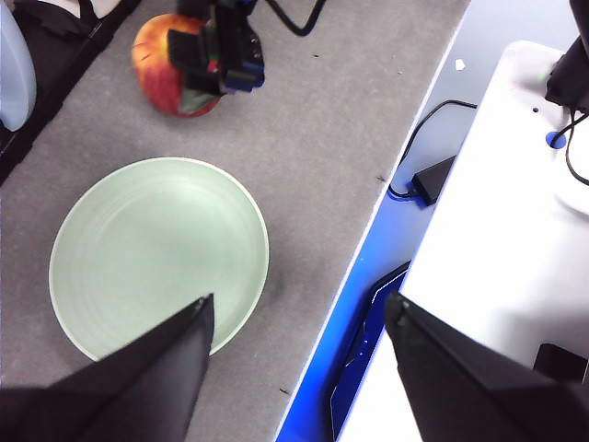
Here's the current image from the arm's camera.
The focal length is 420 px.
Relative to my fingers, the apple is on my left.
Measured along the approach axis, the fingertips are short of the apple by 28.8 centimetres.
The left/right displacement of the green plate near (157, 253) relative to the tool tip is 13.8 centimetres left.
In the gripper's forward direction, the gap from the tips to the green plate measures 25.3 centimetres.
Going by the hand-eye camera, the hand must shift toward the apple up.
